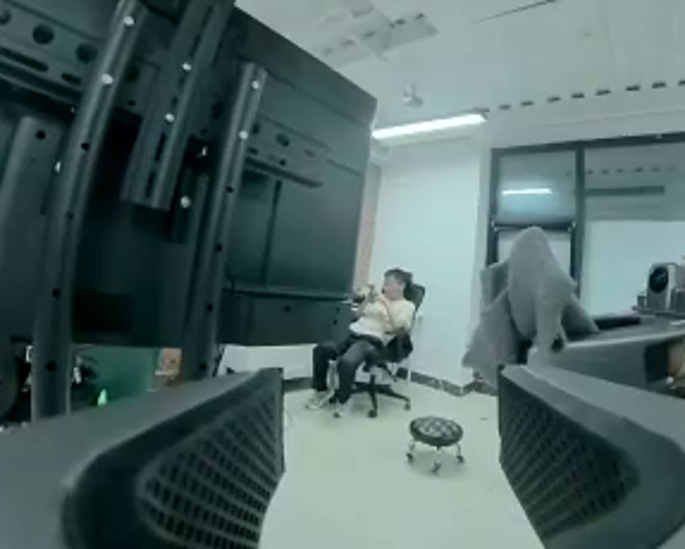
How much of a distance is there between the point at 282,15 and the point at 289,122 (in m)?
2.10

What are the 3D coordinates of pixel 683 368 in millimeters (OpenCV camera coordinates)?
(173, 59, 142)

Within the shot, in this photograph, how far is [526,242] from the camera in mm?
178

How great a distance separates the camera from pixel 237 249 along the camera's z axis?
70.2 centimetres

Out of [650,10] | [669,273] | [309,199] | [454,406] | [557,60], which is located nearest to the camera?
[669,273]

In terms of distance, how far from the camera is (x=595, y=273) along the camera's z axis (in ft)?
9.89

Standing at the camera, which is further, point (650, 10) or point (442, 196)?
point (442, 196)

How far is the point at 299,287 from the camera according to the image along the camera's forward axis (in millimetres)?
821

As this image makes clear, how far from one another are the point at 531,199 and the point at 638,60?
1776mm

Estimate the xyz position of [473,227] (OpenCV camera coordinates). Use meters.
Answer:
(1.375, -0.464, 3.602)

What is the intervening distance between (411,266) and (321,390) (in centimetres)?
171.9

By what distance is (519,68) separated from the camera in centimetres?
241.9

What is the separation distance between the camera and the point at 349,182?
2.968 feet

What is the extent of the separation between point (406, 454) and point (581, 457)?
2595mm

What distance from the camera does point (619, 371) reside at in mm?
151

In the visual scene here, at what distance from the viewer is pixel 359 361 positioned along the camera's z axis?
2.91 metres

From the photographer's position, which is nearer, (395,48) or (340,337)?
(340,337)
